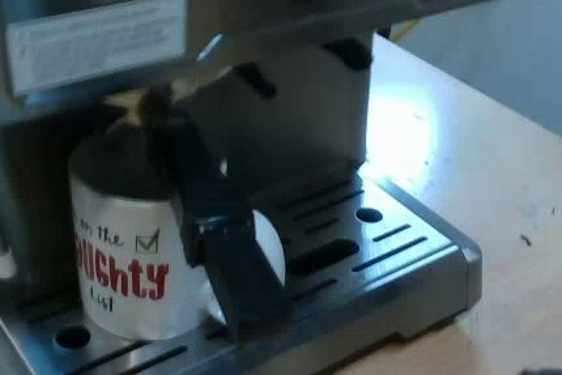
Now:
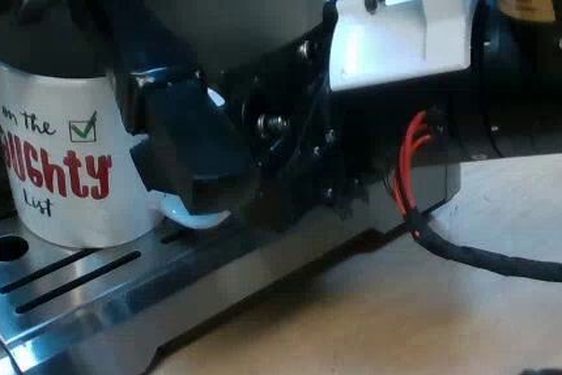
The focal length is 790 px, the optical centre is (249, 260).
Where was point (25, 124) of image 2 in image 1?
[98, 235]
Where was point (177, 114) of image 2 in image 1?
[231, 258]
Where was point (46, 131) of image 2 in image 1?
[116, 242]
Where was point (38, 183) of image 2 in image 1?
[104, 283]
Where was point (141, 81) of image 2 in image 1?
[202, 228]
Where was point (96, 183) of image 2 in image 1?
[153, 286]
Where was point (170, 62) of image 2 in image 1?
[227, 211]
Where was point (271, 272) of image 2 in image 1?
[303, 369]
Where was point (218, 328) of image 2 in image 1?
out of view
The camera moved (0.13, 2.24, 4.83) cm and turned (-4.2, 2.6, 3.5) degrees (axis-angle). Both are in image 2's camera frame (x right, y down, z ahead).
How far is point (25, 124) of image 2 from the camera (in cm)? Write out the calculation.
Same point in image 1: (98, 235)
Lens distortion: small
With the camera's turn undone = (98, 235) rotated by (4.2, -2.6, -3.5) degrees = (57, 187)
Disparity in y = 187 − 124 = 63 px
Pixels from centre = 187 − 260 = -73 px
Depth = (focal length × move down − pixels from centre × move ahead) / disparity = (790 × 2.24 − (-73) × 4.83) / 63 = (1769.6 − (-352.59)) / 63 = 2122.19 / 63 = 33.7 cm
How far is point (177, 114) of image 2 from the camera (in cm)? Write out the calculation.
Same point in image 1: (231, 258)
Lens distortion: small
With the camera's turn undone = (231, 258) rotated by (4.2, -2.6, -3.5) degrees = (193, 202)
Disparity in y = 202 − 114 = 88 px
Pixels from centre = 202 − 260 = -58 px
Depth = (focal length × move down − pixels from centre × move ahead) / disparity = (790 × 2.24 − (-58) × 4.83) / 88 = (1769.6 − (-280.14)) / 88 = 2049.74 / 88 = 23.3 cm
